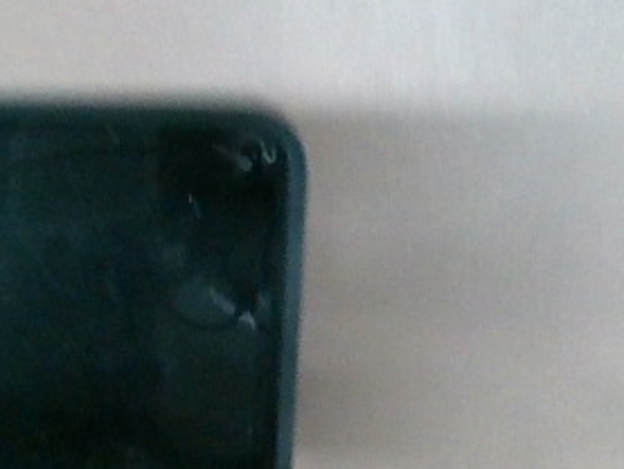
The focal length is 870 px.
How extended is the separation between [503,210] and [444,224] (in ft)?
0.061

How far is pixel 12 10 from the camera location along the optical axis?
278 mm

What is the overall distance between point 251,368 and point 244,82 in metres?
0.094

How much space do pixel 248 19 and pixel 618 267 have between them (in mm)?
141

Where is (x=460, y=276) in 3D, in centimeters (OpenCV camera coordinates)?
(4.8, 1.4, 29.1)

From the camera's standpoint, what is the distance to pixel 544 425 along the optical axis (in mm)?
299

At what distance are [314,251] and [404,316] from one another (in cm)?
3.7

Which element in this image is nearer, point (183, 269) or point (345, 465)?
point (183, 269)

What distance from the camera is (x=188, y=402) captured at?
0.297 metres

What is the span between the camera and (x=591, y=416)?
29.8 cm

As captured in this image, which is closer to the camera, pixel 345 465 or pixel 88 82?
pixel 88 82

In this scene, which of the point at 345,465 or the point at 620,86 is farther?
the point at 345,465

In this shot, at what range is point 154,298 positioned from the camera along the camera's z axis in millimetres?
287

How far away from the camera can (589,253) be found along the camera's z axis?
288 mm

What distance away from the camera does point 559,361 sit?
0.967ft

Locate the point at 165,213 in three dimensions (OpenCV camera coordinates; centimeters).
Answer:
(-4.7, -0.7, 27.6)

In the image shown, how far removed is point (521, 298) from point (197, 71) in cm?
12.8

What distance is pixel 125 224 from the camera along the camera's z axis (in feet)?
0.907

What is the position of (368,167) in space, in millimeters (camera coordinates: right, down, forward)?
(17, -21, 285)

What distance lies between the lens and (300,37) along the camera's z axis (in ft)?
0.912

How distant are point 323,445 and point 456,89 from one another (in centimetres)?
12.7
